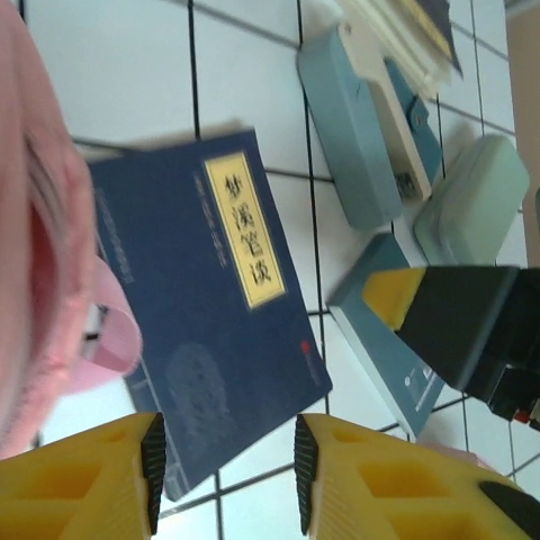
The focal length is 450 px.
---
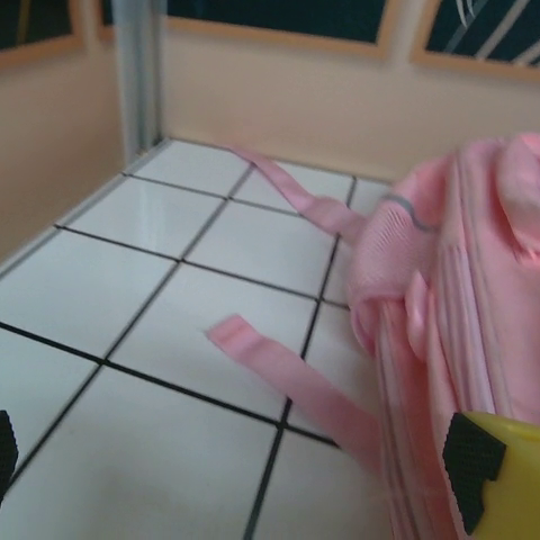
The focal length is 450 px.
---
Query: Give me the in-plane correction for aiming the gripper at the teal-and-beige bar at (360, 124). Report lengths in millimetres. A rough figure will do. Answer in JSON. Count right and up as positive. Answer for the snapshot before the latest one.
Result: {"right_mm": 95, "up_mm": 27}
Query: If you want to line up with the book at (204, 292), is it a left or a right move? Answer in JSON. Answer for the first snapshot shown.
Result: {"result": "left"}
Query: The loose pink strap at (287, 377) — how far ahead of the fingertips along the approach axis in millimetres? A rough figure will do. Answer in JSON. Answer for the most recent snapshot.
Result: {"result_mm": 122}
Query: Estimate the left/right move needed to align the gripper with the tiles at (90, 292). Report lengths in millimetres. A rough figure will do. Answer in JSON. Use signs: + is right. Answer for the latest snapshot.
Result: {"right_mm": -89}
